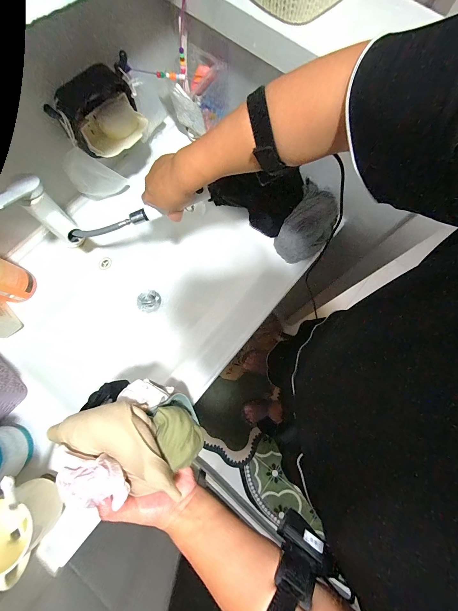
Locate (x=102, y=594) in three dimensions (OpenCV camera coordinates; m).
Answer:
(-0.212, 0.481, 0.427)

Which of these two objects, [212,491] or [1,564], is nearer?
[1,564]

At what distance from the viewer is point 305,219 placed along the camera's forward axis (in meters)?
0.495

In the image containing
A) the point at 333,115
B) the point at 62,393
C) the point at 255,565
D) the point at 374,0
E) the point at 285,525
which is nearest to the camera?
the point at 333,115

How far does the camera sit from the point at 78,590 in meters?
0.409

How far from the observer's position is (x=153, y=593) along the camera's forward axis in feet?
1.591

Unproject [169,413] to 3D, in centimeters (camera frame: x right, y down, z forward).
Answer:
(-7.2, 13.2, 31.3)

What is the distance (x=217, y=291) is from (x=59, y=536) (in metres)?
0.542

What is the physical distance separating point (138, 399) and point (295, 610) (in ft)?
0.834

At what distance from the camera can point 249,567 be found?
0.258 metres

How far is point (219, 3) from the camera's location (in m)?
0.385

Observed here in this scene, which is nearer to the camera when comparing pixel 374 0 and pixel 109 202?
pixel 374 0

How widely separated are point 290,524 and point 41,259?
0.634 m

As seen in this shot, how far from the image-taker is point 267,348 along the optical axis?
1307 mm

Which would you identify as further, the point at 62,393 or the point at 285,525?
the point at 62,393

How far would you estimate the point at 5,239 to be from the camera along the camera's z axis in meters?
0.502

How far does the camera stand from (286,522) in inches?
12.13

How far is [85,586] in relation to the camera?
420 millimetres

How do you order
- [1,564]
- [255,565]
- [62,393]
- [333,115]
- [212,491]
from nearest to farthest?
1. [333,115]
2. [255,565]
3. [1,564]
4. [62,393]
5. [212,491]

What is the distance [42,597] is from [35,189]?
23.46 inches

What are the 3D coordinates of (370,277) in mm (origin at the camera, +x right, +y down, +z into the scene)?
(337, -68, 613)

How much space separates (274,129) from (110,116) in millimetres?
354
